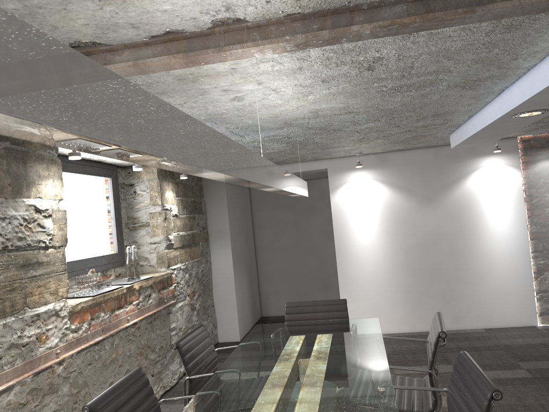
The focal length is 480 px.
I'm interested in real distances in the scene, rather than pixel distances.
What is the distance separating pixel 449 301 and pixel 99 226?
3917 millimetres

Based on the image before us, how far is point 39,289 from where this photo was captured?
2.78 metres

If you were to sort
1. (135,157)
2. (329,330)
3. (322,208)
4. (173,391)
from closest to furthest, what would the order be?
(135,157) < (329,330) < (173,391) < (322,208)

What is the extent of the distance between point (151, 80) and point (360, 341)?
188 cm

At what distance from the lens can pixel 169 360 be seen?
444 cm

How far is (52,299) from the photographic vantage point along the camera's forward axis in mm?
2900

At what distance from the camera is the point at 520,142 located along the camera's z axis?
5338mm

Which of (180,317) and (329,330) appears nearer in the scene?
(329,330)

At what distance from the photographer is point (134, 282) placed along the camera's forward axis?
3.95m

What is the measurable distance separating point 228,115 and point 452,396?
193 centimetres

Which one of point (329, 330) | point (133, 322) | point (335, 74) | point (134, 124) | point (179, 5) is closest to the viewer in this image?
point (134, 124)

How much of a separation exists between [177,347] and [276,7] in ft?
6.48

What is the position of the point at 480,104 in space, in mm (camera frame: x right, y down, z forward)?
(1446, -713, 3336)

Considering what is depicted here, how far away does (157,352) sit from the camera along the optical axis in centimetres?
422

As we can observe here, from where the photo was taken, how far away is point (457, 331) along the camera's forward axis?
544 cm

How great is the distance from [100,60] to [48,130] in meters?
1.26

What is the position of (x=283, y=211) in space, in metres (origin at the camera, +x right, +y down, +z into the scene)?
(0.14, 0.08, 7.24)

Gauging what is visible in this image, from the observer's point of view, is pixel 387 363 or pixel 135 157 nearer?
pixel 135 157

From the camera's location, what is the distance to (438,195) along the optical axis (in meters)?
5.56

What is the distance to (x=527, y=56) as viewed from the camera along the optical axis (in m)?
2.27

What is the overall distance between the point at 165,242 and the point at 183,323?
0.87m

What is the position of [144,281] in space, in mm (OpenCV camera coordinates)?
(-1115, 651, 4078)

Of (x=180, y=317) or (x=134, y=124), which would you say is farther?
(x=180, y=317)
